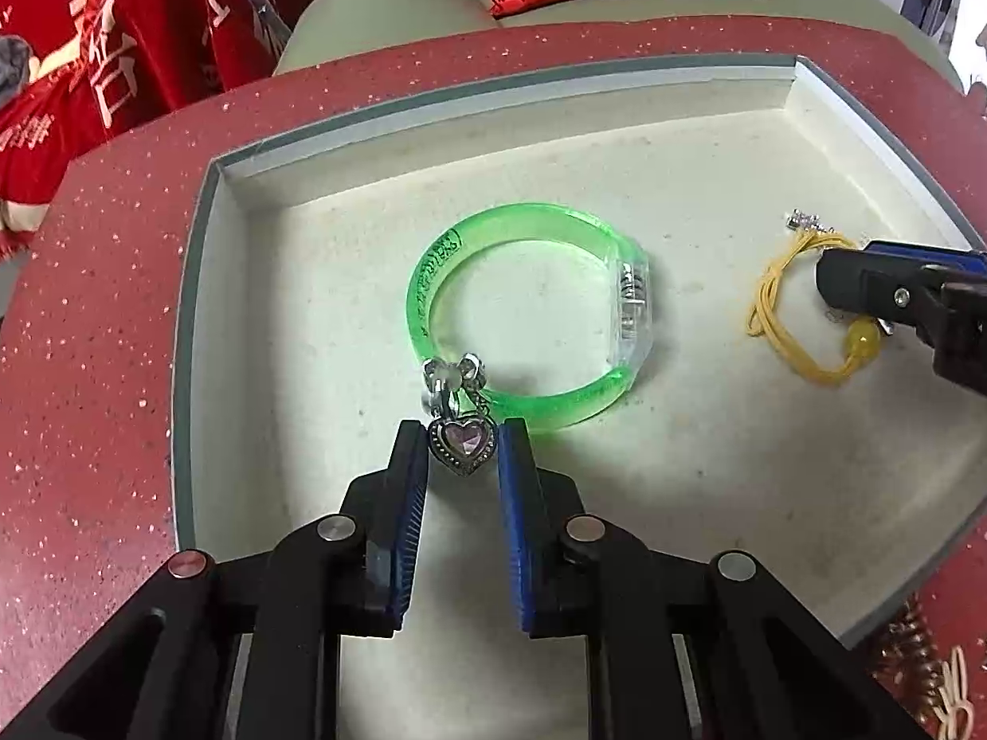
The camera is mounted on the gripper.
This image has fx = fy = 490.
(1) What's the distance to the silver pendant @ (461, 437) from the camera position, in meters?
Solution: 0.125 meters.
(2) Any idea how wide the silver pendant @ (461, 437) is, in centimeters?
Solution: 1.4 centimeters.
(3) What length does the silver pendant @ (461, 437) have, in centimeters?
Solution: 3.0 centimeters.
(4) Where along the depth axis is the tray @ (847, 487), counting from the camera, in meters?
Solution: 0.109 meters.
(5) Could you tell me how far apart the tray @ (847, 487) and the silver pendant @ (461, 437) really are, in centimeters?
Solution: 12.0 centimeters.
